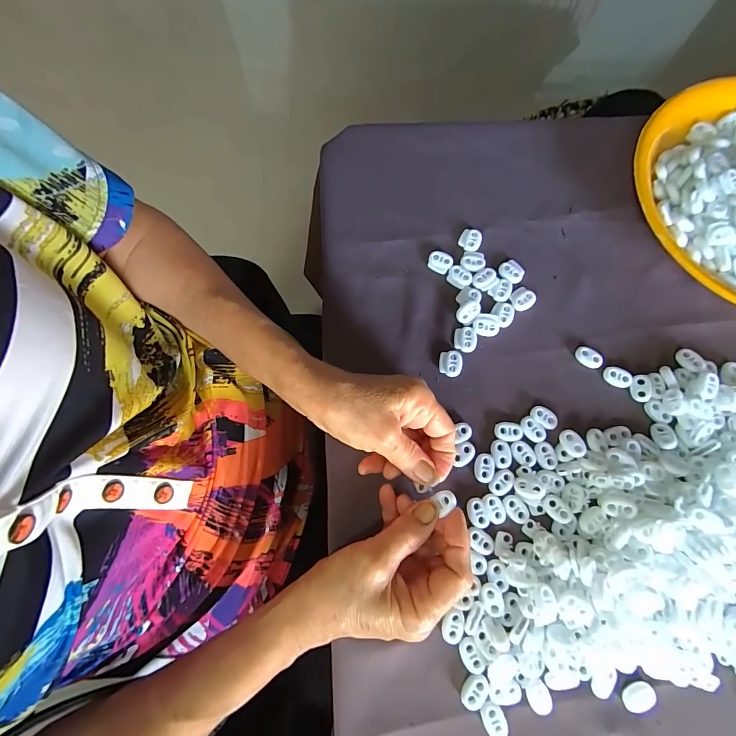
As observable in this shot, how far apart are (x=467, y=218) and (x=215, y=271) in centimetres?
23.3

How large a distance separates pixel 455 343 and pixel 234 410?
0.19 meters

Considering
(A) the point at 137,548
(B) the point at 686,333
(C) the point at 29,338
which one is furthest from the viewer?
(B) the point at 686,333

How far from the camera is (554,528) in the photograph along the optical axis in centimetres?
29.2

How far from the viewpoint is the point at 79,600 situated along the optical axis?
0.20 m

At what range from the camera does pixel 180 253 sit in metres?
0.28

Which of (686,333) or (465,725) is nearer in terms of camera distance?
(465,725)

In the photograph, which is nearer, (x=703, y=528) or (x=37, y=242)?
(x=37, y=242)

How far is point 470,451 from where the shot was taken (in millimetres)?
304

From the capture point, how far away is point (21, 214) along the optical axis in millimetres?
186

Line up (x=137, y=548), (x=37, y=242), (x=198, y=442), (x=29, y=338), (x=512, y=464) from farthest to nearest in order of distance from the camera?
(x=512, y=464)
(x=198, y=442)
(x=137, y=548)
(x=37, y=242)
(x=29, y=338)

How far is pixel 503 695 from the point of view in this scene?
0.865 feet

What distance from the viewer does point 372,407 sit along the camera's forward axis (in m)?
0.24

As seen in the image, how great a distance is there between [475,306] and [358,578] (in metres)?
0.23

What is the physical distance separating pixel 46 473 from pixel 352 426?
148 mm

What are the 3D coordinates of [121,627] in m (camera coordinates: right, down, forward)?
(-0.147, 0.155, 0.226)

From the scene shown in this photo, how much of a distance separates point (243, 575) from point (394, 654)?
0.13 m

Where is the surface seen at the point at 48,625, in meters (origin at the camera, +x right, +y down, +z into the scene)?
(-0.155, 0.124, 0.184)

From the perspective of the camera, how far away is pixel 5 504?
0.14 metres

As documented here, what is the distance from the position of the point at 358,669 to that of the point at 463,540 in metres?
0.13

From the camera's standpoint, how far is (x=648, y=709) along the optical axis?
0.855 feet

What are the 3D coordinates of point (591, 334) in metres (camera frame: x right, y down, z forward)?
(0.197, -0.029, 0.335)

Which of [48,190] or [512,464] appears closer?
[48,190]
